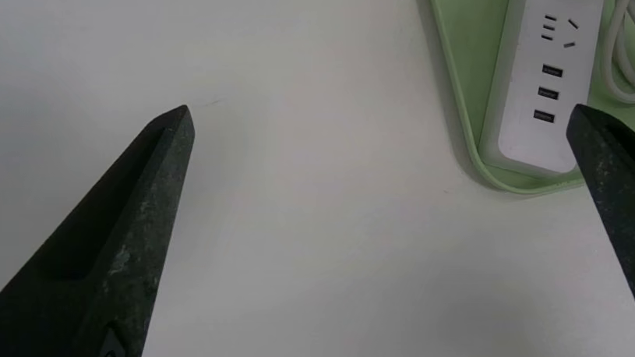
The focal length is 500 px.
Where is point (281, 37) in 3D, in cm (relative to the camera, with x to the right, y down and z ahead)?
(-2.2, -9.0, 31.4)

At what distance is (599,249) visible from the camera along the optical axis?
31.1cm

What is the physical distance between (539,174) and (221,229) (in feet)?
0.630

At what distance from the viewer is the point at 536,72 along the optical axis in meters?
0.285

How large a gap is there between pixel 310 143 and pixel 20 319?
243 mm

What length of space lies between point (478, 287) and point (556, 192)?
0.078m

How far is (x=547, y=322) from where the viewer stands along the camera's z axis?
30.6cm

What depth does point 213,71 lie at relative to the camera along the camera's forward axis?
1.017 ft

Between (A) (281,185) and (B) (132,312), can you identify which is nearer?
(B) (132,312)

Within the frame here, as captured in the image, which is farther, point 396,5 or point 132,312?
point 396,5

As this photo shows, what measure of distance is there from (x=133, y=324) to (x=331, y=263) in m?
0.220

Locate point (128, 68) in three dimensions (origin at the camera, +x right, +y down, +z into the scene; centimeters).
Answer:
(-11.6, -6.8, 30.8)

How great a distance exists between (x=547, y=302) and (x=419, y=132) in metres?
0.130

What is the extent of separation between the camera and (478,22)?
1.040 ft

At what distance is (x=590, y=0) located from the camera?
289 mm

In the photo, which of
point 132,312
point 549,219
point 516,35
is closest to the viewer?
point 132,312

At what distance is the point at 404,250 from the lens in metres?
0.306

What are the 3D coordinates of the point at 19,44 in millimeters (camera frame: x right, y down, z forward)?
(-182, -82, 306)

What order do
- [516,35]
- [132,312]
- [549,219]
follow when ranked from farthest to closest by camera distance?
[549,219] → [516,35] → [132,312]

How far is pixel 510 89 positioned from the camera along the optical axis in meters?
0.284

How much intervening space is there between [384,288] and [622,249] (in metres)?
0.211

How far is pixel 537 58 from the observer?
286mm
